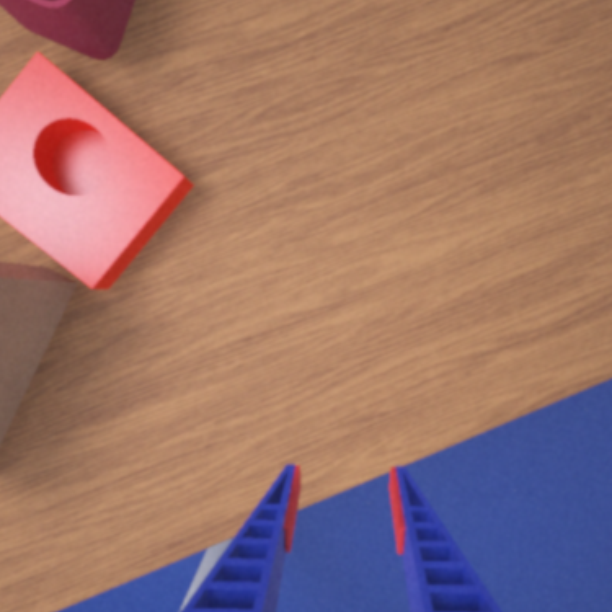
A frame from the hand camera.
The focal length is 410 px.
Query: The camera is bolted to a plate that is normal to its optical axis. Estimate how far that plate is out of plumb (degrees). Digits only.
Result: 88
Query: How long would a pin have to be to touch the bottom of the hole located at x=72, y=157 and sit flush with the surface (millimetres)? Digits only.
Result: 18
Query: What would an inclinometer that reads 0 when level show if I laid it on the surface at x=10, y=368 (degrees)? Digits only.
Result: 90
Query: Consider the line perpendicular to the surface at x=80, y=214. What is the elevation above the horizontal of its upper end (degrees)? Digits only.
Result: 90
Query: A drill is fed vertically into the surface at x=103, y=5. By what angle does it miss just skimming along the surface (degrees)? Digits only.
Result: 0
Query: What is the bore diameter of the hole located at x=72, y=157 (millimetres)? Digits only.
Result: 43
